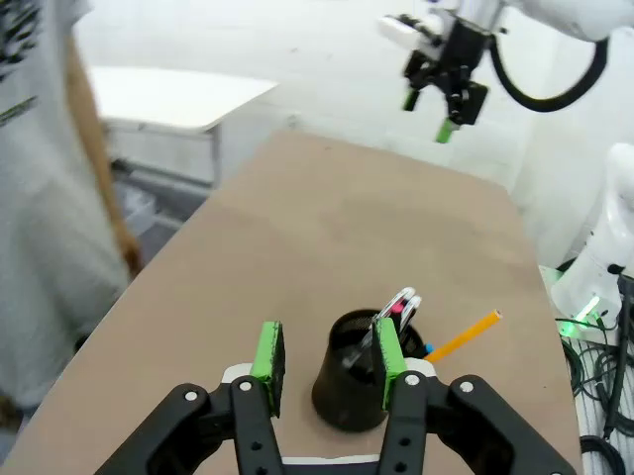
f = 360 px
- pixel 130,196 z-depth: 187.3 centimetres
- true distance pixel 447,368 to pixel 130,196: 197.5 centimetres
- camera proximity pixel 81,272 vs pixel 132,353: Pixel 132,353
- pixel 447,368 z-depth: 38.4 centimetres
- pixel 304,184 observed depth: 66.3 centimetres
